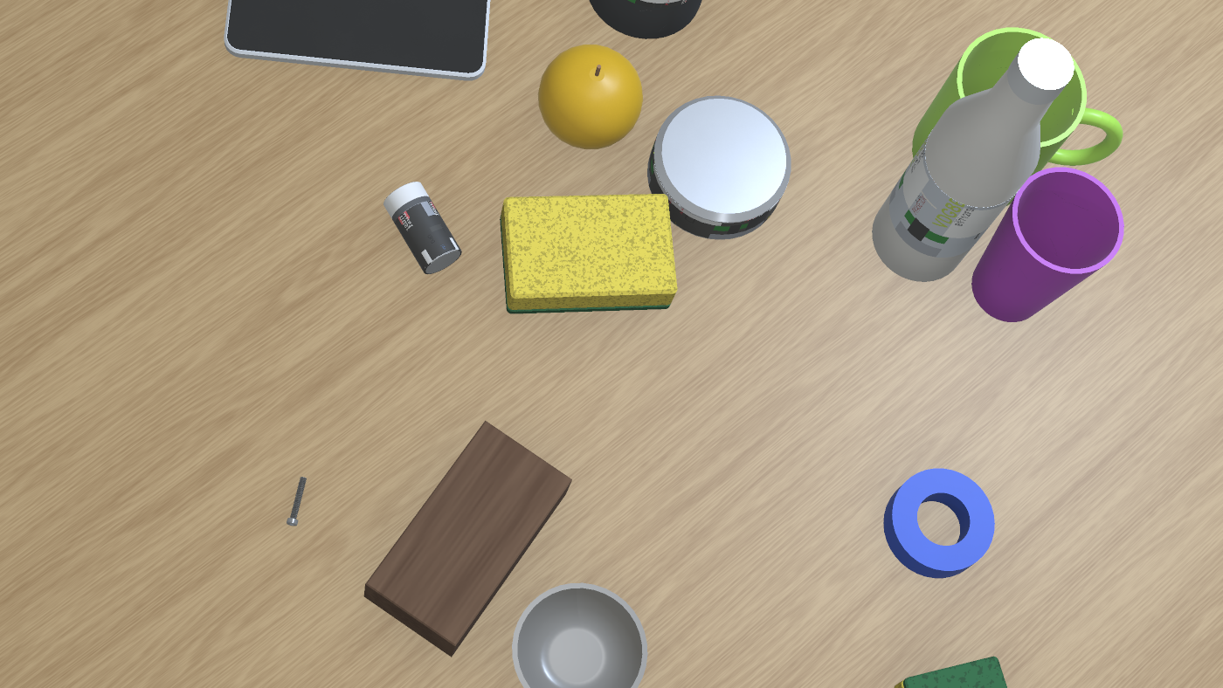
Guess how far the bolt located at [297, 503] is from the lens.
110.9 cm
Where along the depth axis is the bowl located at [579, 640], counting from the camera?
110.5 cm
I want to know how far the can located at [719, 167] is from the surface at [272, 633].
38.2 cm
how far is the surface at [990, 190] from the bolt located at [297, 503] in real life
42.7 cm
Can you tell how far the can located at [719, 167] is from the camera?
118.4 cm
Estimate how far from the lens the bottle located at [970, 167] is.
107.9 cm
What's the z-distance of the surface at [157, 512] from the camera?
110.1 cm
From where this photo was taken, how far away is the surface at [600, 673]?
110.1 cm
